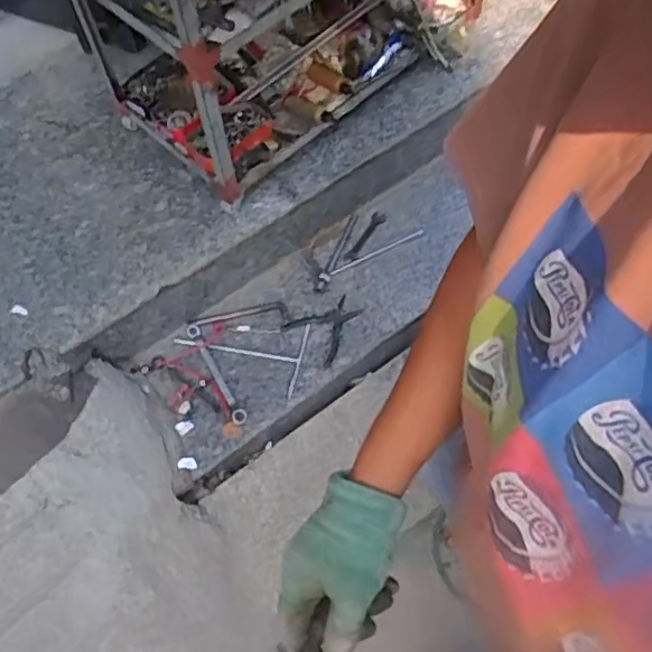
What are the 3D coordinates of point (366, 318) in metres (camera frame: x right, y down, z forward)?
(0.087, -0.016, 1.454)

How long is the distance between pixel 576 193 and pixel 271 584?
3.731ft

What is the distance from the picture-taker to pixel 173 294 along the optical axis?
137.8 cm

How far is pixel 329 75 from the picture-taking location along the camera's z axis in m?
1.43

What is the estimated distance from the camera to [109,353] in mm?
1419

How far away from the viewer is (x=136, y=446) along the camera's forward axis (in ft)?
4.28

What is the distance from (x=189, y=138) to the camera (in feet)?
4.53

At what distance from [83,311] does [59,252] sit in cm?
16.4

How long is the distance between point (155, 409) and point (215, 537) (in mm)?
275

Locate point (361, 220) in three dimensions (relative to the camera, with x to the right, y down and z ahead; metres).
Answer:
(0.080, -0.239, 1.538)

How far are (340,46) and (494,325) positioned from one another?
1.16 m

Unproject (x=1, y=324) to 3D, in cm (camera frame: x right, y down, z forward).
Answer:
(-62.3, -0.3, 130.7)

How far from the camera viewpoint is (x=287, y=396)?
1.40 meters

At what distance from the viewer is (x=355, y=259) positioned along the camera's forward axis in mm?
1513

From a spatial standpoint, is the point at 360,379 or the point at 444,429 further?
the point at 360,379

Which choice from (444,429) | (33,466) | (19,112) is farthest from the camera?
(19,112)

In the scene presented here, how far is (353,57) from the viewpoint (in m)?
1.40

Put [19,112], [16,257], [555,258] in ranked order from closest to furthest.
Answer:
1. [555,258]
2. [16,257]
3. [19,112]

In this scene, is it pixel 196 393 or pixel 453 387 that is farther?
pixel 196 393

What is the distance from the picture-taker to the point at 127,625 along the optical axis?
119.6 cm

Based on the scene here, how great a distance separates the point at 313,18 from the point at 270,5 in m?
0.35

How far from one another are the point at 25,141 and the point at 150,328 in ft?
1.72
